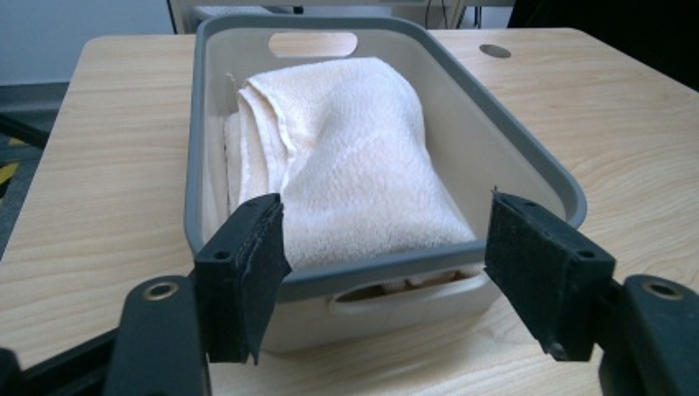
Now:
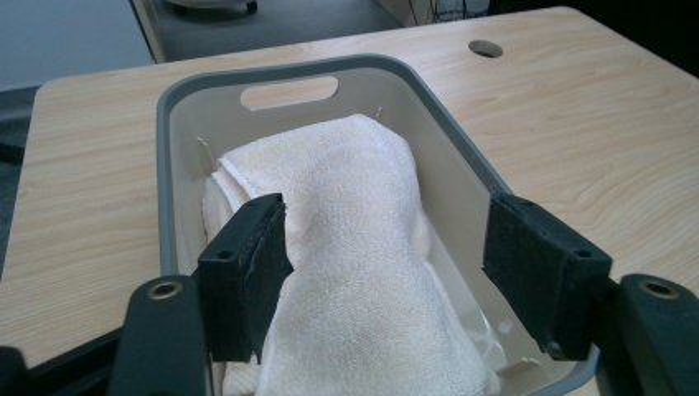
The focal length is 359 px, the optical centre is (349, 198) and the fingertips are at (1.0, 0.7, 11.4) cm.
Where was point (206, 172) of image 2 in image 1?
[231, 109]
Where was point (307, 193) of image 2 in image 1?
[322, 109]
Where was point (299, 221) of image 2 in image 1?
[312, 130]
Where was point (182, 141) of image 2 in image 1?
[213, 74]
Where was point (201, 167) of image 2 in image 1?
[227, 102]
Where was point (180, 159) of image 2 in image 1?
[210, 91]
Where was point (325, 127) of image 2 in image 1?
[343, 62]
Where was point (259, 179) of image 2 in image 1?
[280, 95]
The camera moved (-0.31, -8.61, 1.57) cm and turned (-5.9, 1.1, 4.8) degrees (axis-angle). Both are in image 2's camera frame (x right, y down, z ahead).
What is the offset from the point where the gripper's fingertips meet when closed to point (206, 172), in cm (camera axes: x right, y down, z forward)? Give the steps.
In image 1: (231, 109)
Lens distortion: small
With the camera's turn undone = (231, 109) rotated by (5.9, -1.1, -4.8) degrees = (211, 79)
Parallax in y = 79 − 172 = -93 px
Pixels from centre = 79 − 198 = -119 px
Depth = (focal length × move down − pixels from centre × move ahead) ÷ parallax = (359 × (-8.61) − (-119) × 1.57) ÷ (-93) = (-3090.99 − (-186.83)) ÷ (-93) = -2904.16 ÷ (-93) = 31.2 cm
Right of the camera = (x − centre x) × depth ÷ focal length = (206 − 349) × 31.2 ÷ 359 = -12.4 cm
Down from the camera = (y − centre y) × depth ÷ focal length = (172 − 198) × 31.2 ÷ 359 = -2.3 cm
Offset = (right, down, depth) − fingertips = (-12.4, -2.3, 31.2) − (1.0, 0.7, 11.4) = (-13.4, -3.0, 19.8) cm
Would closing now pinch that exact spot? no
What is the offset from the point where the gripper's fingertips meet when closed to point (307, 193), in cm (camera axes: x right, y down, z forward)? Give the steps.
In image 1: (322, 109)
Lens distortion: small
With the camera's turn undone = (322, 109) rotated by (5.9, -1.1, -4.8) degrees = (305, 71)
Parallax in y = 71 − 193 = -122 px
Pixels from centre = 71 − 198 = -127 px
Depth = (focal length × move down − pixels from centre × move ahead) ÷ parallax = (359 × (-8.61) − (-127) × 1.57) ÷ (-122) = (-3090.99 − (-199.39)) ÷ (-122) = -2891.6 ÷ (-122) = 23.7 cm
Right of the camera = (x − centre x) × depth ÷ focal length = (307 − 349) × 23.7 ÷ 359 = -2.8 cm
Down from the camera = (y − centre y) × depth ÷ focal length = (193 − 198) × 23.7 ÷ 359 = -0.3 cm
Offset = (right, down, depth) − fingertips = (-2.8, -0.3, 23.7) − (1.0, 0.7, 11.4) = (-3.8, -1.0, 12.3) cm
Would closing now pinch that exact spot? no
